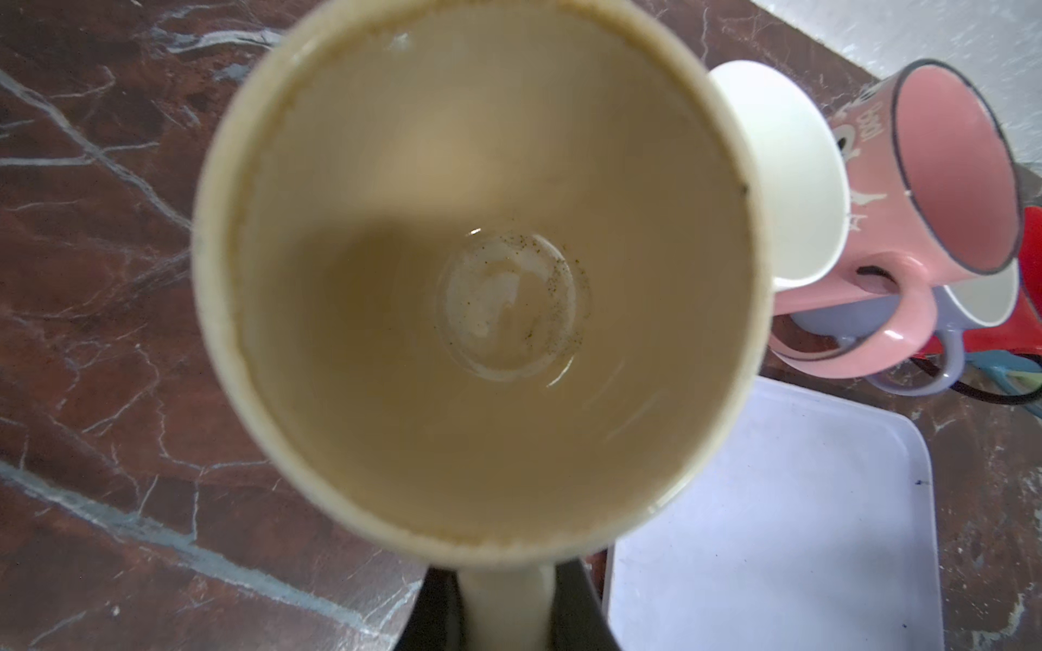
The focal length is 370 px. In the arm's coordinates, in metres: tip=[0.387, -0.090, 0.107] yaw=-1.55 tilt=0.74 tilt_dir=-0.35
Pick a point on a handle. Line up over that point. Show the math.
Handle: at (906, 331)
Going straight down, the gripper lands at: (516, 535)
Offset right in the image: about 0.149 m
Offset up in the image: about 0.056 m
Image right, in the arm's axes = (cos(yaw), sin(yaw)) = (cos(-1.55), sin(-1.55)) = (0.021, -1.000)
Image up, in the arm's axes = (-sin(yaw), cos(yaw)) = (1.000, 0.021)
Move = offset right * image right + offset up * image up = 0.149 * (0.021, -1.000) + 0.056 * (1.000, 0.021) = (0.059, -0.148) m
Goal = tip + move = (0.387, -0.090) + (0.059, -0.148) = (0.446, -0.238) m
Distance to move = sqrt(0.059^2 + (-0.148)^2) = 0.159 m
Lined up already (within 0.02 m)? 0.159 >= 0.02, so no
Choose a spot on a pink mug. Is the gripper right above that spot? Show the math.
Pink mug: at (935, 206)
Going straight down, the gripper lands at: (516, 535)
Offset right in the image: about 0.217 m
Offset up in the image: about 0.121 m
Image right, in the arm's axes = (cos(yaw), sin(yaw)) = (cos(-1.55), sin(-1.55)) = (0.021, -1.000)
Image up, in the arm's axes = (-sin(yaw), cos(yaw)) = (1.000, 0.021)
Move = offset right * image right + offset up * image up = 0.217 * (0.021, -1.000) + 0.121 * (1.000, 0.021) = (0.126, -0.214) m
Goal = tip + move = (0.387, -0.090) + (0.126, -0.214) = (0.513, -0.304) m
Distance to move = sqrt(0.126^2 + (-0.214)^2) = 0.248 m
Lined up (within 0.02 m)? 0.248 >= 0.02, so no
